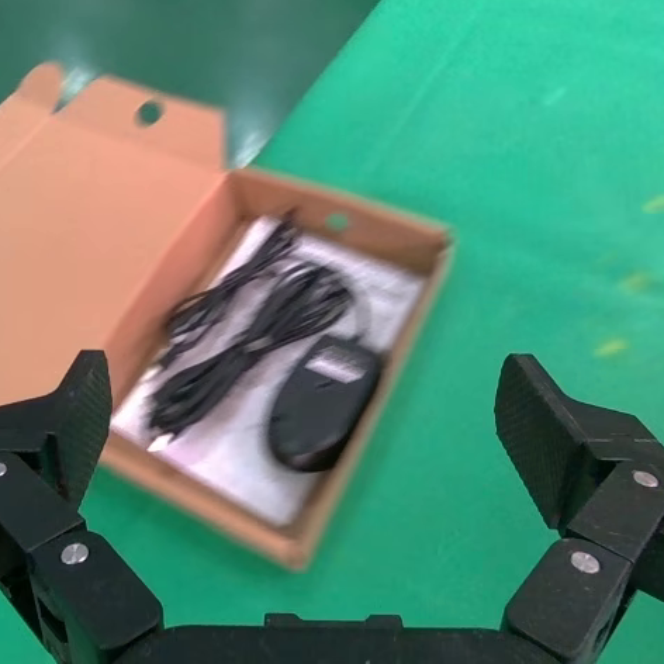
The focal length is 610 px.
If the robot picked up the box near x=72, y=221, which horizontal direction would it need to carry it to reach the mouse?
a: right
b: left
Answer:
a: right
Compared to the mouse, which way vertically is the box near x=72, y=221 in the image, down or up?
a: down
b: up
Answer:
b: up
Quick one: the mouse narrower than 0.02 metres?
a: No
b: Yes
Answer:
a: No
